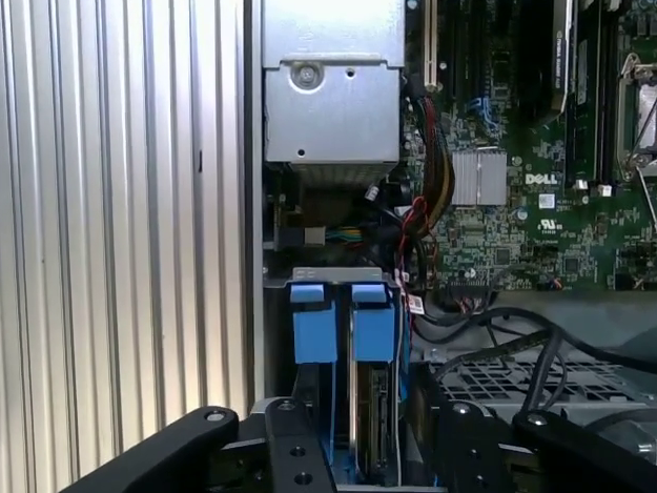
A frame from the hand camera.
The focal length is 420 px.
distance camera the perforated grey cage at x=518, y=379 12.1 inches
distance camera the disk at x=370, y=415 8.4 inches
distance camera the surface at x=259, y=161 7.5 inches
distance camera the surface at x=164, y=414 14.2 inches
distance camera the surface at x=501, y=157 13.0 inches
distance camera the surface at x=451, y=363 13.3 inches
